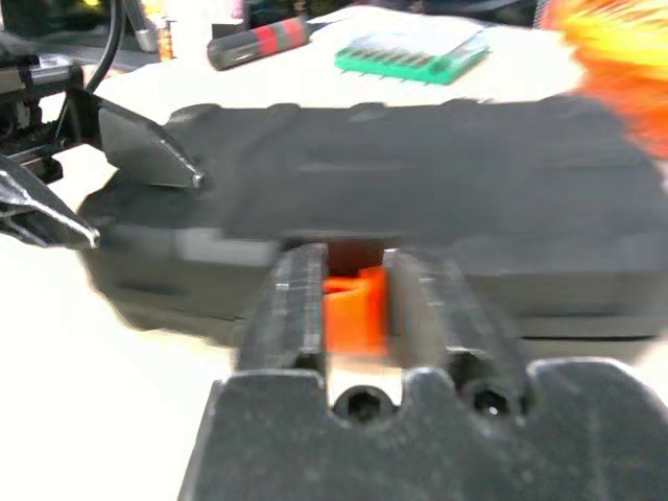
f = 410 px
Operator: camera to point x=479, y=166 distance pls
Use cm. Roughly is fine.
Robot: around 18 centimeters
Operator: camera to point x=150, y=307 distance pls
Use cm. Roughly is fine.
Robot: around 17 centimeters
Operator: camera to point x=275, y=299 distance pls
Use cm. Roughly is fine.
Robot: around 8 centimeters
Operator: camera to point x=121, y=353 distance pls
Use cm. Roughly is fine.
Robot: around 20 centimeters
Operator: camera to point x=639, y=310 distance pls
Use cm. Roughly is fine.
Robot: around 13 centimeters
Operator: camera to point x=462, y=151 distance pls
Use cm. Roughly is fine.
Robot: around 19 centimeters
